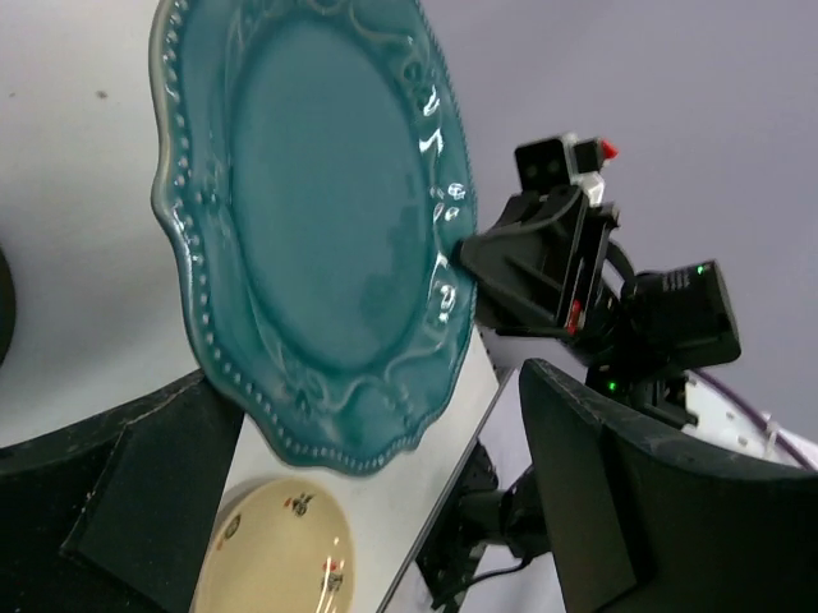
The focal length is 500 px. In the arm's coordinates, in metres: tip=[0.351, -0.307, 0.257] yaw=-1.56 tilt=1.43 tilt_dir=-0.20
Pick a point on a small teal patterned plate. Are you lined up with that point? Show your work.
Small teal patterned plate: at (313, 198)
Where the gripper would land if lowered straight down: (330, 379)
Offset right in the picture ≈ -0.019 m
Offset up in the picture ≈ 0.056 m
Picture right, in the arm's axes = (cos(yaw), sin(yaw)) = (cos(-1.56), sin(-1.56)) = (0.011, -1.000)
Picture up, in the arm's axes = (-sin(yaw), cos(yaw)) = (1.000, 0.011)
Move = offset right × picture right + offset up × picture up = -0.019 × (0.011, -1.000) + 0.056 × (1.000, 0.011) = (0.056, 0.020) m
Goal = tip + move = (0.351, -0.307) + (0.056, 0.020) = (0.407, -0.287) m
Distance to move = √(0.056² + 0.020²) = 0.059 m
Lined up (within 0.02 m)? 0.059 ≥ 0.02, so no
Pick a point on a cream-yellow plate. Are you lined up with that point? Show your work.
Cream-yellow plate: at (279, 554)
Where the gripper would land if lowered straight down: (330, 379)
Offset right in the picture ≈ 0.179 m (measured parallel to the ground, though from here the point appears left of the landing spot)
Offset up in the picture ≈ -0.057 m
Picture right, in the arm's axes = (cos(yaw), sin(yaw)) = (cos(-1.56), sin(-1.56)) = (0.011, -1.000)
Picture up, in the arm's axes = (-sin(yaw), cos(yaw)) = (1.000, 0.011)
Move = offset right × picture right + offset up × picture up = 0.179 × (0.011, -1.000) + (-0.057) × (1.000, 0.011) = (-0.055, -0.180) m
Goal = tip + move = (0.351, -0.307) + (-0.055, -0.180) = (0.296, -0.487) m
Distance to move = √((-0.055)² + (-0.180)²) = 0.188 m
Lined up (within 0.02 m)? 0.188 ≥ 0.02, so no
